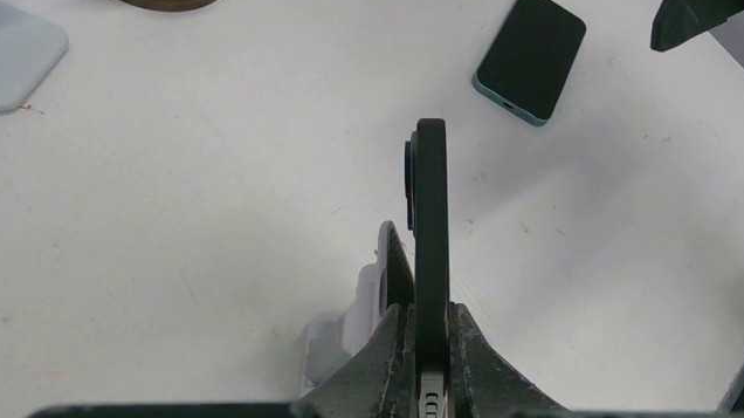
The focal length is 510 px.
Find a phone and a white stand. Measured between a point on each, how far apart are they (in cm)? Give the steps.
Phone: pixel (522, 74), depth ~ 40.7 cm
White stand: pixel (1, 47), depth ~ 27.2 cm
Gap across the image ~ 30.5 cm
Depth gap = 40.7 - 27.2 = 13.5 cm
Total distance = sqrt(gap across the image**2 + depth gap**2) = sqrt(30.5**2 + 13.5**2) = 33.4 cm
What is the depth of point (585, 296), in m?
0.350
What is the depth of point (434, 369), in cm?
10.7
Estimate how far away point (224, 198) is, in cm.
28.8
